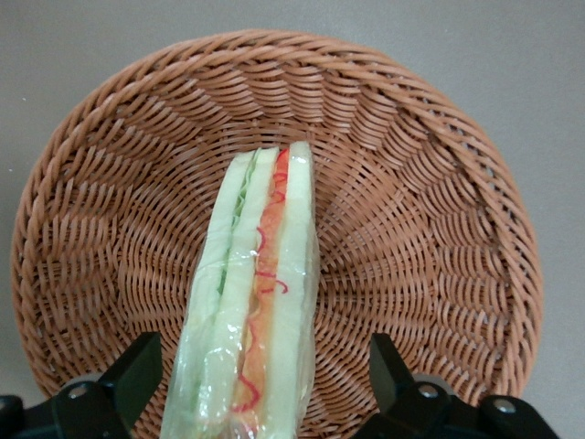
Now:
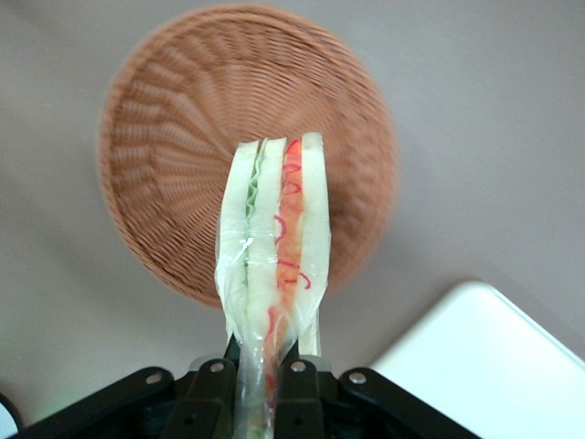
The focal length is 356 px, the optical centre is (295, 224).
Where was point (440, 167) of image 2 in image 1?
[556, 349]
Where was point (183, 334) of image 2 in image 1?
out of view
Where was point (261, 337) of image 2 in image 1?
moved
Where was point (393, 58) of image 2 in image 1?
[533, 179]
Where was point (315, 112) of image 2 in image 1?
[400, 232]
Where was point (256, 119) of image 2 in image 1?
hidden
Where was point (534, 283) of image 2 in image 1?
out of view
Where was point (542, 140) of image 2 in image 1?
out of view
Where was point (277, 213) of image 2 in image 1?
moved
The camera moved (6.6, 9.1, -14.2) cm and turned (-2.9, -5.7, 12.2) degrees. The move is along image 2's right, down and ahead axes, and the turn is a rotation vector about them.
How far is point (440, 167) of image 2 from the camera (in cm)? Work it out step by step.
Match in image 1: (556, 349)
Lens distortion: small
Corrected for the turn = (556, 349) rotated by (2.9, 5.7, -12.2) degrees = (632, 273)
Parallax in x = 632 − 440 = 192 px
Pixels from centre = 632 − 295 = 337 px
Depth = (focal length × move right − pixels from centre × move ahead) ÷ parallax = (356 × 6.6 − 337 × (-14.2)) ÷ 192 = (2349.6 − (-4785.4)) ÷ 192 = 7135 ÷ 192 = 37.2 cm
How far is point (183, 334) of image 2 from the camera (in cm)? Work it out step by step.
Match in image 1: out of view, so can't triangulate
Depth by eye ≈ 45.8 cm
